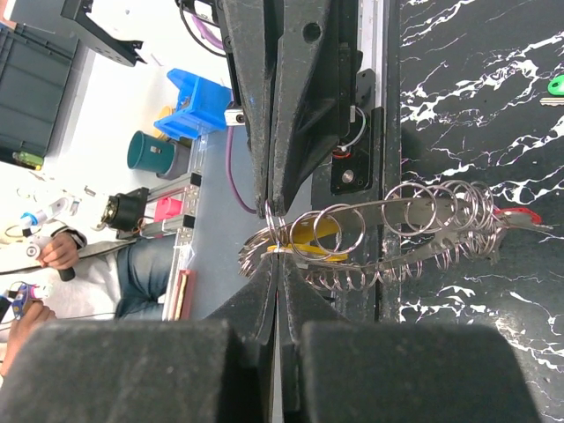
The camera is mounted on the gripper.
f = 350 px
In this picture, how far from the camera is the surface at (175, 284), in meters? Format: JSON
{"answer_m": 0.826}
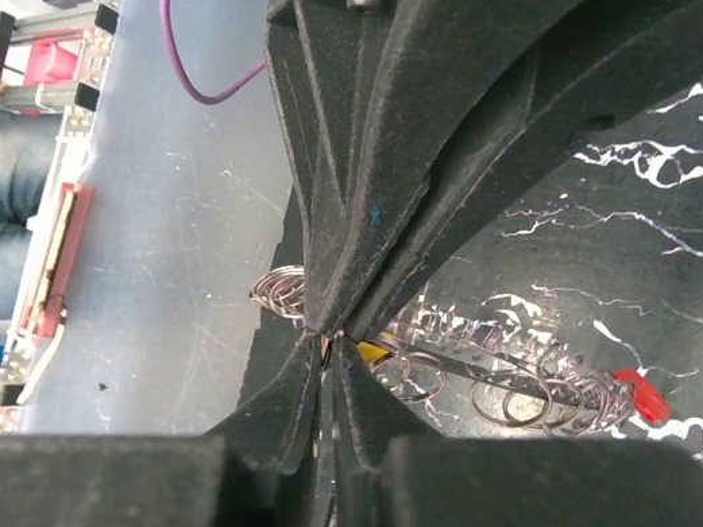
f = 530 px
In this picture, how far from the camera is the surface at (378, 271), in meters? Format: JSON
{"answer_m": 0.128}
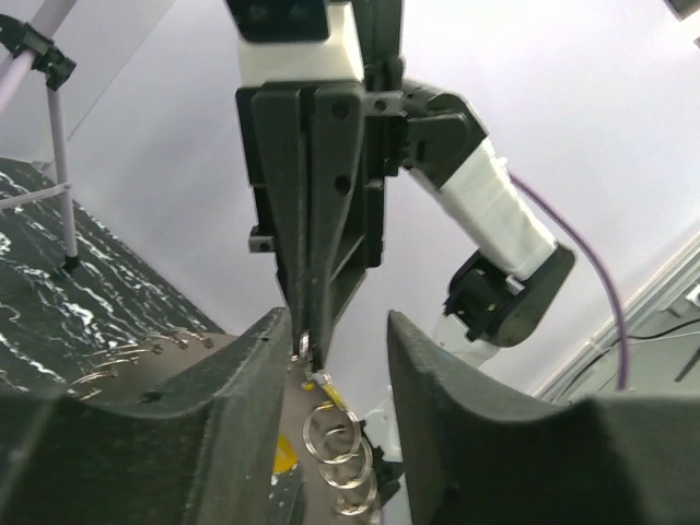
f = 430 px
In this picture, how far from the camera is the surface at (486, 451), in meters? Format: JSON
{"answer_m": 0.050}
